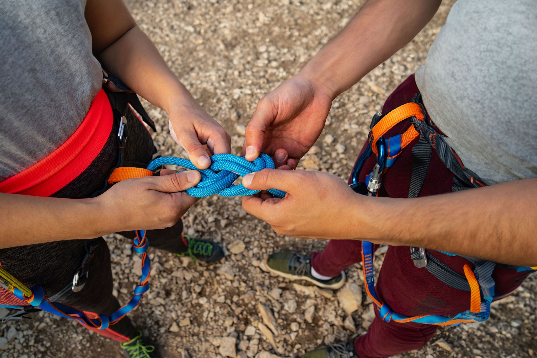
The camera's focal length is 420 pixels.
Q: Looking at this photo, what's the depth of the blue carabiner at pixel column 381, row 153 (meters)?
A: 0.712
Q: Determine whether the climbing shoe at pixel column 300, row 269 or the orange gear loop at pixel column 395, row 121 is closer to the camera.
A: orange gear loop
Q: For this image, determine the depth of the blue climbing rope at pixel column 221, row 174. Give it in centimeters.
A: 71.1
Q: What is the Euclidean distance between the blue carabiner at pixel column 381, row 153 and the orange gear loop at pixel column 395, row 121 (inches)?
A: 2.3
